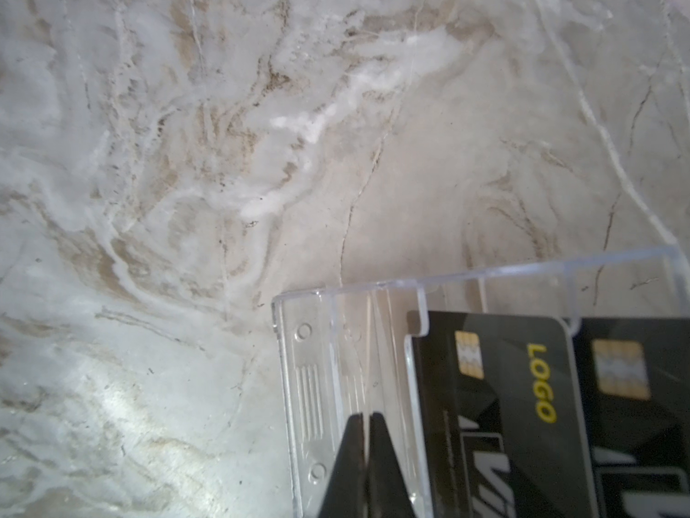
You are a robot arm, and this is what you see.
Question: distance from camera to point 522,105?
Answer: Roughly 6.2 inches

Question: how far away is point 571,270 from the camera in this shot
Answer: Roughly 6.0 inches

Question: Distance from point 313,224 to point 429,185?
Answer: Roughly 2.5 inches

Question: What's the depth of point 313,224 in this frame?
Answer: Roughly 6.2 inches

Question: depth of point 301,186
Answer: Roughly 6.2 inches

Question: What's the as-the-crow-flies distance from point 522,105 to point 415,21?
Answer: Roughly 2.8 inches

